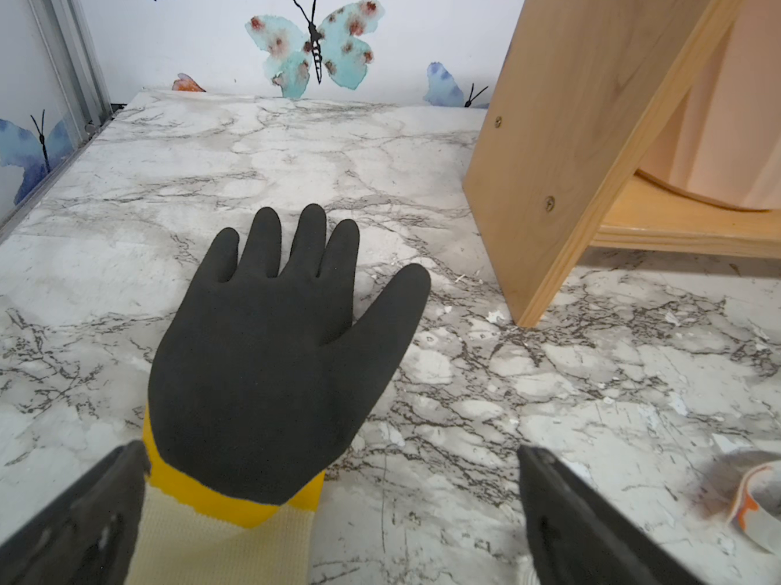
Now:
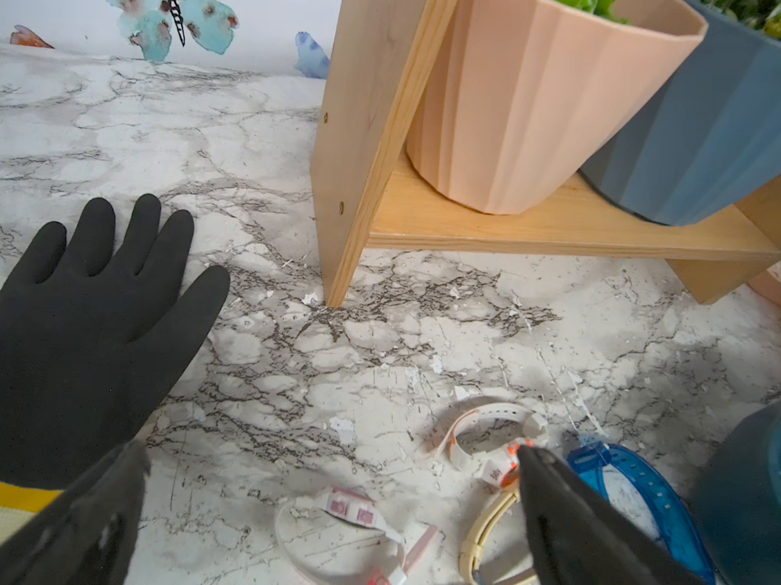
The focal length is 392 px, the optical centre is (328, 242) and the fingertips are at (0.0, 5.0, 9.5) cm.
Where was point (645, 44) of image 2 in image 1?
out of view
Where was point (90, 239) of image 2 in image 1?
[265, 244]
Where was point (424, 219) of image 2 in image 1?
[659, 214]
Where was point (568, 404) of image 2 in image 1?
out of view
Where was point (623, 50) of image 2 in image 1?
out of view
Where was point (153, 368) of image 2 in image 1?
[363, 372]
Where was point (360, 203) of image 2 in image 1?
[599, 186]
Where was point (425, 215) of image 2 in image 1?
[659, 210]
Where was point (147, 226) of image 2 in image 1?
[316, 234]
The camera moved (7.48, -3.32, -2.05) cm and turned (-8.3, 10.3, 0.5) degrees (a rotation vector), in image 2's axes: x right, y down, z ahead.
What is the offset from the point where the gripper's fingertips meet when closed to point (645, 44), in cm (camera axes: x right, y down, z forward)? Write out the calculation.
In image 1: out of view, so can't triangulate
Estimated depth ≈ 16.8 cm
Right of the camera ≈ 13.7 cm
Down from the camera ≈ -8.0 cm
From the fingertips = (right, down, depth) − fingertips = (13.7, -8.0, 16.8) − (0.0, 5.0, 9.5) = (13.7, -13.0, 7.3) cm
Is that point where the fingertips would close? no
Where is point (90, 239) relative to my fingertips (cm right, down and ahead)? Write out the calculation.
In image 1: (265, 244)
Lens distortion: small
Without the rotation = (265, 244) rotated by (8.3, -10.3, -0.5) degrees = (188, 186)
Parallax in x = 188 − 90 = 98 px
Pixels from centre = 188 − 328 = -140 px
Depth = (focal length × move right − pixels from centre × move ahead) ÷ parallax = (392 × 7.48 − (-140) × (-2.05)) ÷ 98 = (2932.16 − 287) ÷ 98 = 2645.16 ÷ 98 = 27.0 cm
Right of the camera = (x − centre x) × depth ÷ focal length = (90 − 328) × 27.0 ÷ 392 = -16.4 cm
Down from the camera = (y − centre y) × depth ÷ focal length = (239 − 242) × 27.0 ÷ 392 = -0.2 cm
From the fingertips = (right, down, depth) − fingertips = (-16.4, -0.2, 27.0) − (0.0, 5.0, 9.5) = (-16.4, -5.2, 17.5) cm
Is that point where the fingertips would close? no
